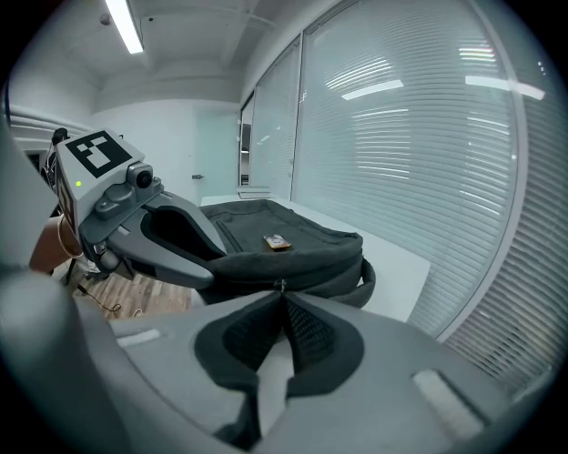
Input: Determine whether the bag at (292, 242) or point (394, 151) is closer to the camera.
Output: the bag at (292, 242)
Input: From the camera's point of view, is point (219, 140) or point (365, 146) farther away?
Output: point (219, 140)
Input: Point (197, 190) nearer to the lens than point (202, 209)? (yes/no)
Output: no
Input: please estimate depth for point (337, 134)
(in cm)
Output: 58.2 centimetres
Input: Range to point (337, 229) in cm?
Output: 53.3 centimetres
